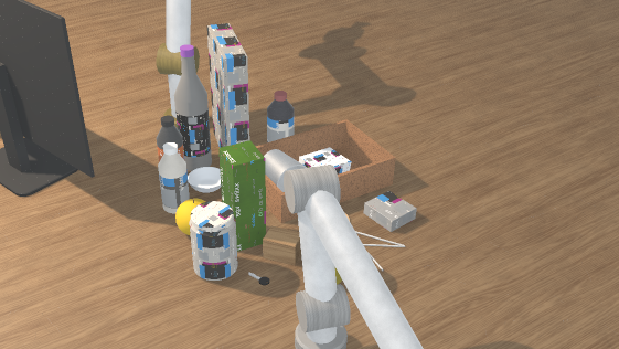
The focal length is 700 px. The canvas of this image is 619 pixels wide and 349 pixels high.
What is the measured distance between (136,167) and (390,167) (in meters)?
0.609

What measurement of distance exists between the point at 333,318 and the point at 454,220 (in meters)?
0.501

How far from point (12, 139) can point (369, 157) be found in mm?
834

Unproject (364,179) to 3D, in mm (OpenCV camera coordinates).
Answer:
(125, 12, 1590)

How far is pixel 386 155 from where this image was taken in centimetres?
162.3

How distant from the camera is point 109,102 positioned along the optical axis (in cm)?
194.7

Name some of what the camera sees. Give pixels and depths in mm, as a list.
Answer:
- bottle (192, 113): 1587 mm
- monitor (13, 74): 1492 mm
- box (245, 191): 1360 mm

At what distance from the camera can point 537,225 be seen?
153.7 cm

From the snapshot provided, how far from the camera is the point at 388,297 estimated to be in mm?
1014

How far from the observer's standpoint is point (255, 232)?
1429 mm

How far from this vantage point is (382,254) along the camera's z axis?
1.442m

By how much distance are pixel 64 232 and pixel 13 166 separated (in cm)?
29.4

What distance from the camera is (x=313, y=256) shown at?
1133 millimetres

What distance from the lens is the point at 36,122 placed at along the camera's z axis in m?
1.521

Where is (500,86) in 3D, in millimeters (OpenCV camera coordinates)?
(554, -253, 2078)
